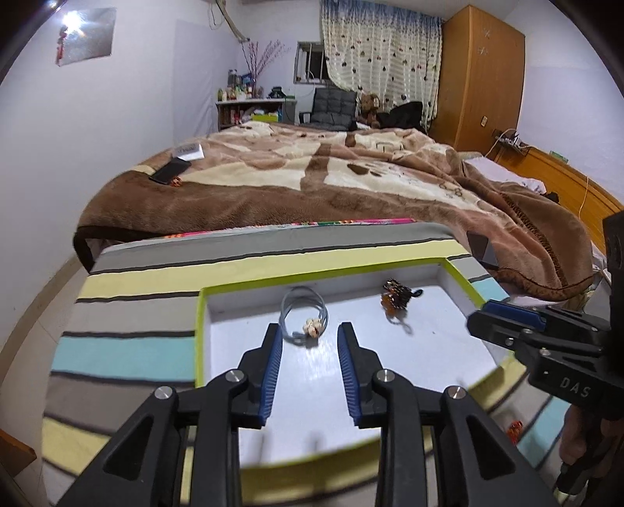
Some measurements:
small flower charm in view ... yes
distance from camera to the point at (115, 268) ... 0.246 metres
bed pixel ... (331, 183)
